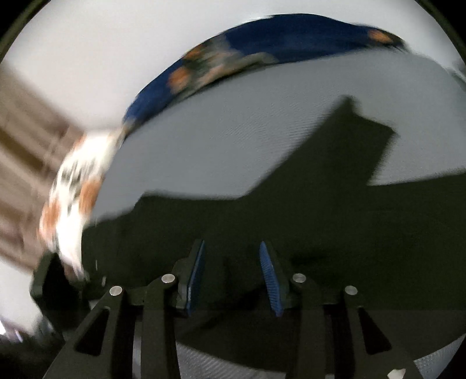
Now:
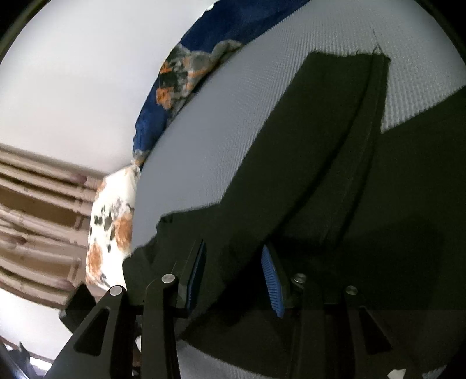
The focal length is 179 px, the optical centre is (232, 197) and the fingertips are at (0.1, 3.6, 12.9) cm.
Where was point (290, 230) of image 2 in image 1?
[293, 233]
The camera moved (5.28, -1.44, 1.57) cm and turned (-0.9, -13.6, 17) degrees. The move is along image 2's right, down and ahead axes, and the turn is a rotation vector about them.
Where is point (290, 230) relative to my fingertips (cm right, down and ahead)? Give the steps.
Same point in image 1: (293, 233)
Lens distortion: small
Without the rotation = (293, 233) rotated by (0.9, 13.6, -17) degrees = (354, 206)
Parallax in x = 354 - 290 = 64 px
Pixels from centre = 354 - 232 = 122 px
Depth = (focal length × move right - pixels from centre × move ahead) / parallax = (179 × 5.28 - 122 × 1.57) / 64 = (945.12 - 191.54) / 64 = 753.58 / 64 = 11.8 cm
Right of the camera ≈ 4.1 cm
Down from the camera ≈ 2.3 cm
Offset = (right, down, depth) - fingertips = (4.1, 2.3, 11.8) - (0.1, 3.6, 12.9) = (4.0, -1.3, -1.1) cm
Between the fingers? maybe
